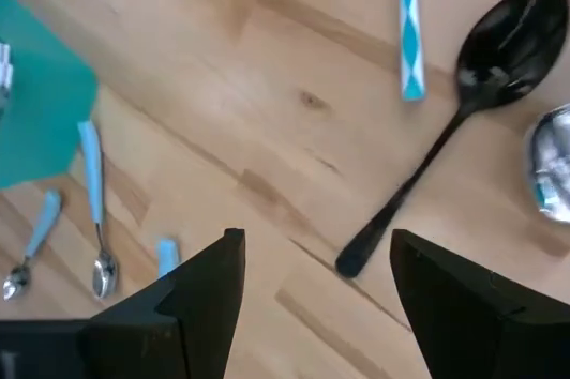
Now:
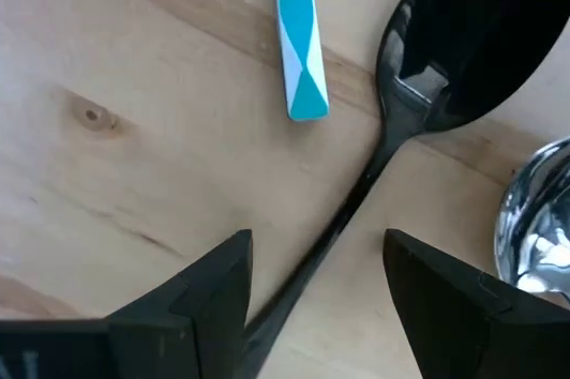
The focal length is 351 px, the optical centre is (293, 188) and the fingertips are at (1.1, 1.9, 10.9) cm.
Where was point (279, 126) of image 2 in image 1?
[398, 105]
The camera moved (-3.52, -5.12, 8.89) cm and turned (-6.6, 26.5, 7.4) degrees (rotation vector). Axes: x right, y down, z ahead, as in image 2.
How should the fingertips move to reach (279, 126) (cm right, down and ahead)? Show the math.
Match in image 1: (398, 105)
Lens distortion: small
Corrected for the turn = (398, 105) rotated by (6.6, -26.5, -7.4) degrees = (219, 60)
Disparity in y = 60 - 126 = -66 px
Pixels from centre = 60 - 188 = -128 px
Depth = (focal length · move down - pixels from centre · move ahead) / disparity = (351 · (-5.12) - (-128) · 8.89) / (-66) = (-1797.12 - (-1137.92)) / (-66) = -659.2 / (-66) = 10.0 cm
Right of the camera = (x - centre x) · depth / focal length = (279 - 293) · 10.0 / 351 = -0.4 cm
Down from the camera = (y - centre y) · depth / focal length = (126 - 188) · 10.0 / 351 = -1.8 cm
From the fingertips = (right, down, depth) - fingertips = (-0.4, -1.8, 10.0) - (1.1, 1.9, 10.9) = (-1.5, -3.7, -0.9) cm
If I closed now, would that point be between the fingertips? no
